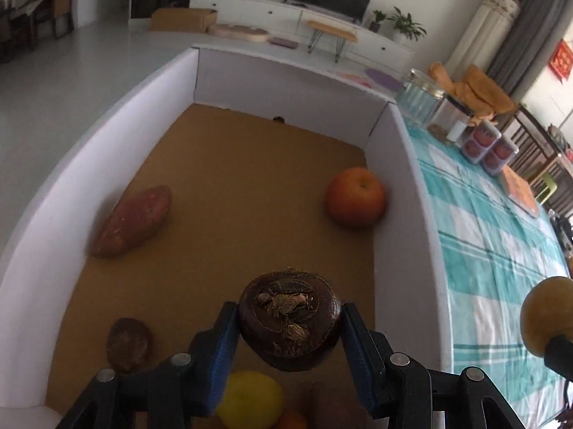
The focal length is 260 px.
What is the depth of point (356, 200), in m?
0.255
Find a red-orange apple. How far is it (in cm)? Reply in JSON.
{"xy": [356, 196], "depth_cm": 25.5}
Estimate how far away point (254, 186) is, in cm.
28.6
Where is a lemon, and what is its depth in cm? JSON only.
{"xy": [249, 402], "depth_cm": 14.4}
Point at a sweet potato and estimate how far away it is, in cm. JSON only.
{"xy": [133, 222], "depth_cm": 19.6}
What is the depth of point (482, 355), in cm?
25.5
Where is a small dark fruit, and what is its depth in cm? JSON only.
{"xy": [129, 344], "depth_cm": 15.4}
